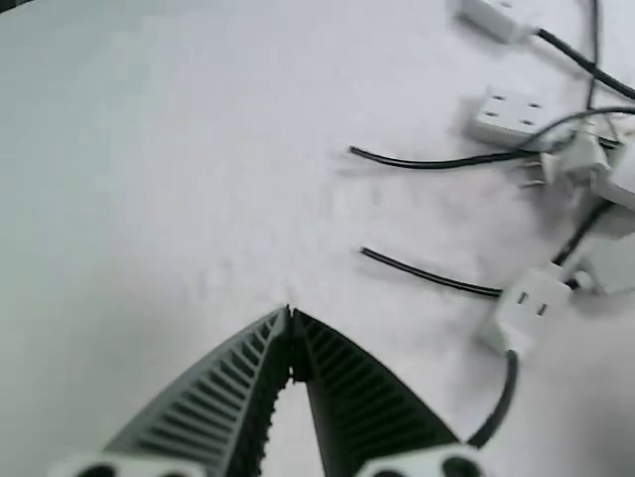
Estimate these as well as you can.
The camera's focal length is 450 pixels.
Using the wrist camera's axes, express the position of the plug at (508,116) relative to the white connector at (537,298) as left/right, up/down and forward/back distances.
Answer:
0.5 centimetres to the left, then 10.7 centimetres up, then 2.5 centimetres forward.
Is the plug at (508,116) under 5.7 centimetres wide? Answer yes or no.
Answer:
Yes.
